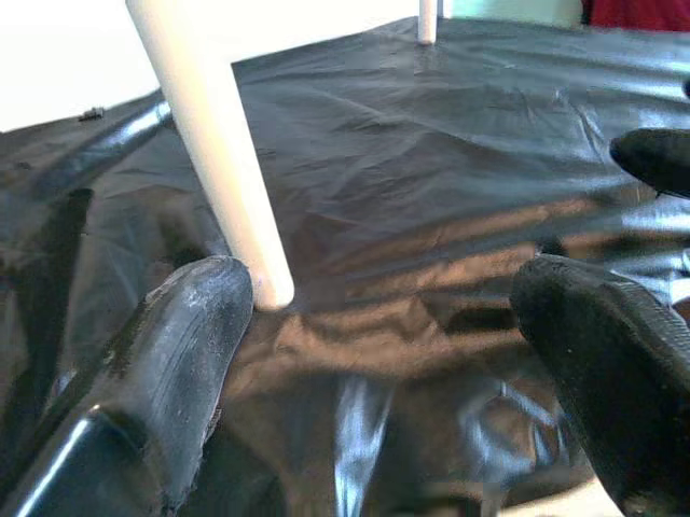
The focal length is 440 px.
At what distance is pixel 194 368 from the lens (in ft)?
0.23

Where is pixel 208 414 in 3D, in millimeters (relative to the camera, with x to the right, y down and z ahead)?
(-25, 27, 77)

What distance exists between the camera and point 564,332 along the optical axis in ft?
0.27

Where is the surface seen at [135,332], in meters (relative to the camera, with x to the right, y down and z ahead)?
(-0.033, 0.011, 0.066)

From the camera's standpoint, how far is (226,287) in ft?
0.28

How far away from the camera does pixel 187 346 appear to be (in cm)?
6.8

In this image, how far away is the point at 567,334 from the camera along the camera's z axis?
0.08m

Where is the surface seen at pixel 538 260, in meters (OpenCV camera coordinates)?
(0.041, 0.000, 0.095)

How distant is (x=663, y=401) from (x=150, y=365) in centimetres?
7.2

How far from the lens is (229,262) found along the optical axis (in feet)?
0.30

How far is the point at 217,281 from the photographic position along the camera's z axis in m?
0.08

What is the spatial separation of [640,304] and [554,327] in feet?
0.06

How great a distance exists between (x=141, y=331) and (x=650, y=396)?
0.08 metres

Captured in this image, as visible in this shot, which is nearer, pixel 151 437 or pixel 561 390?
pixel 151 437

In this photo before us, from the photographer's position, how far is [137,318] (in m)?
0.07

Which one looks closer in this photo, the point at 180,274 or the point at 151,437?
the point at 151,437

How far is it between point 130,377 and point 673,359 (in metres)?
0.07

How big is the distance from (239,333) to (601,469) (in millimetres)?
71

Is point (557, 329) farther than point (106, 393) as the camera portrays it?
Yes

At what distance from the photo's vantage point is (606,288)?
0.07m
